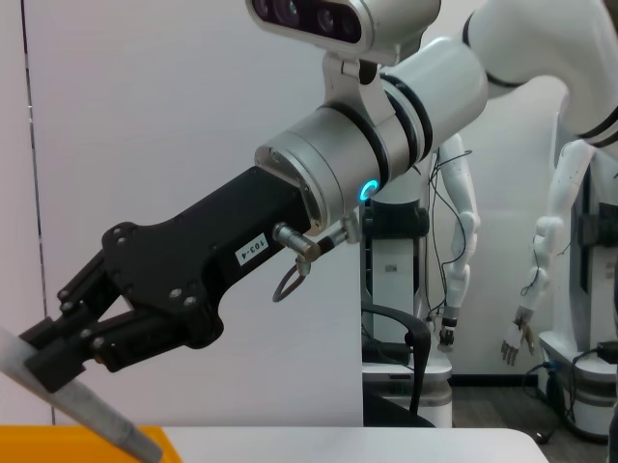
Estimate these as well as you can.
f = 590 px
depth from camera for the surface at (507, 221)
Answer:
271cm
How far does the camera sit from the surface at (548, 321)?
Answer:
282cm
Report the point-to-point distance between the surface at (144, 60) and the surface at (548, 321).
Answer:
259cm
depth from camera for the surface at (126, 70)
Answer:
71cm
The surface at (393, 339) — depth?
Answer:
254cm
How much distance separates the camera from the surface at (196, 354)?
Answer:
75cm
What's the z-distance of the surface at (558, 276) from the camera?
Answer:
265cm
So how far away from us is the surface at (144, 60) in this picture?
Answer:
71cm
